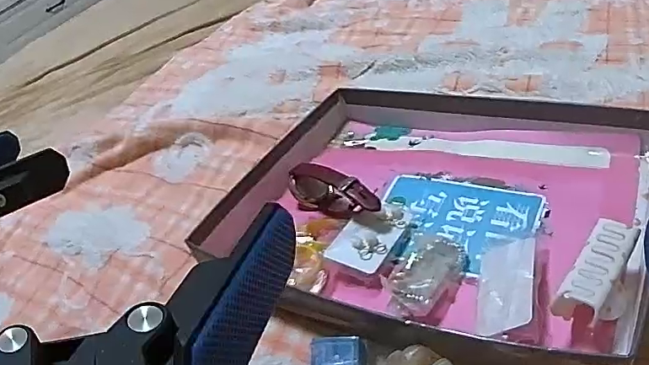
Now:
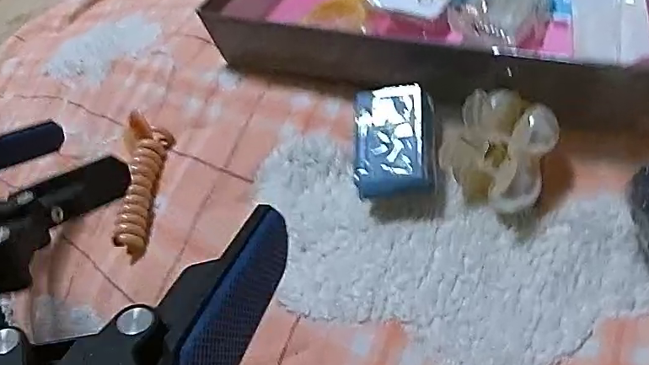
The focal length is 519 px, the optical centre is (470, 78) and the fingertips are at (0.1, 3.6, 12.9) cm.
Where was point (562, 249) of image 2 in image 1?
out of view
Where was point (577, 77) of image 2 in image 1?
[468, 344]
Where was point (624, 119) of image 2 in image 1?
out of view
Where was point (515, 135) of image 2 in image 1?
out of view
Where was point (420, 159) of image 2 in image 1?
out of view
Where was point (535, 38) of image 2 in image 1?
[448, 296]
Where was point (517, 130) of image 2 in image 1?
out of view
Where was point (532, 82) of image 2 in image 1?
[439, 340]
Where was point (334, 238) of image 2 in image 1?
out of view
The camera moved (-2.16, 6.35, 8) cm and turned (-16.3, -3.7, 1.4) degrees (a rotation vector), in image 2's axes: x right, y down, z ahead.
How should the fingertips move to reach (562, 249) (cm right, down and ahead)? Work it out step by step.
Same point in image 1: out of view, so can't triangulate
Estimated depth ≈ 18.2 cm
Right of the camera ≈ 3.4 cm
Down from the camera ≈ 6.3 cm
From the fingertips = (right, down, depth) - fingertips = (3.4, 6.3, 18.2) - (0.1, 3.6, 12.9) = (3.3, 2.7, 5.3) cm
If I closed now, would that point be between the fingertips? no
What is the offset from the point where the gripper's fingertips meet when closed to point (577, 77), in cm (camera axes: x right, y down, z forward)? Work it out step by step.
Same point in image 1: (468, 344)
Lens distortion: too large to triangulate
Estimated depth ≈ 18.9 cm
Right of the camera = (x - centre x) × depth / focal length = (577 - 470) × 18.9 / 519 = 3.9 cm
Down from the camera = (y - centre y) × depth / focal length = (77 - 78) × 18.9 / 519 = 0.0 cm
From the fingertips = (right, down, depth) - fingertips = (3.9, 0.0, 18.9) - (0.1, 3.6, 12.9) = (3.8, -3.6, 6.0) cm
If I closed now, would that point be between the fingertips? no
